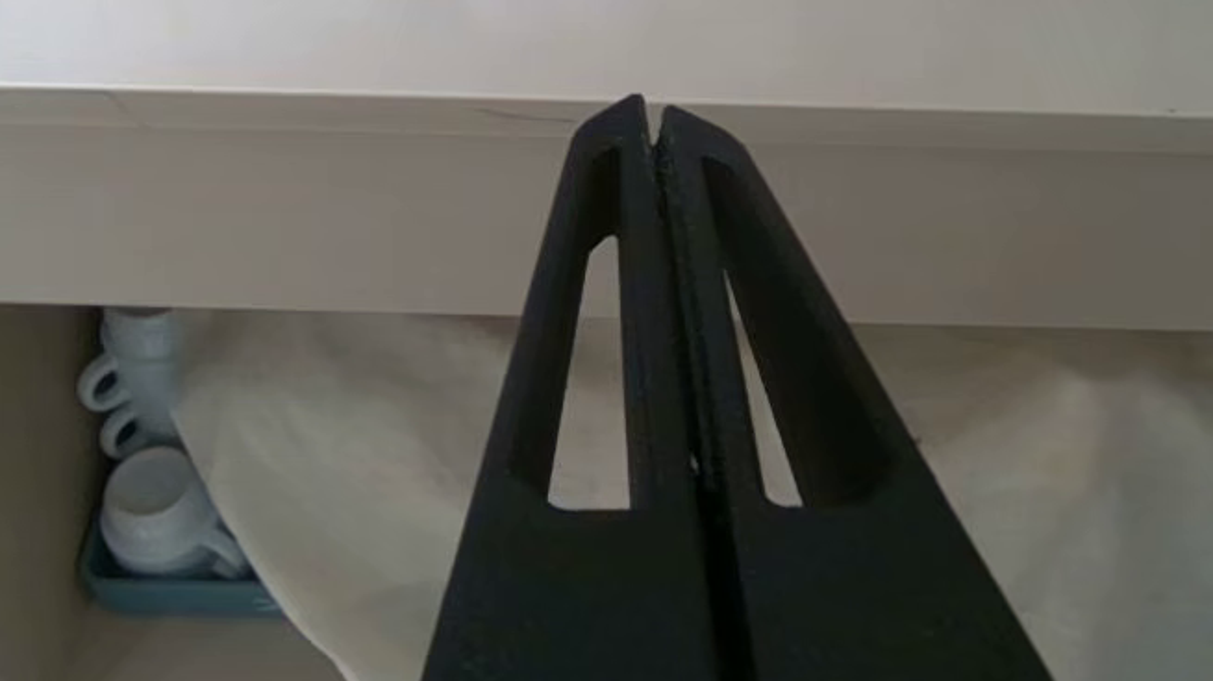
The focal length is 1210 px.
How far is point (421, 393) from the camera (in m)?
0.667
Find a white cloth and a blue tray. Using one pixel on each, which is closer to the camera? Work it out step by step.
White cloth: at (1169, 465), depth ≈ 63.0 cm
Blue tray: at (132, 594), depth ≈ 73.6 cm
Compare the depths: 63.0 < 73.6
Closer: white cloth
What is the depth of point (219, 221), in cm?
38.5
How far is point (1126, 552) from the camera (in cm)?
63.9
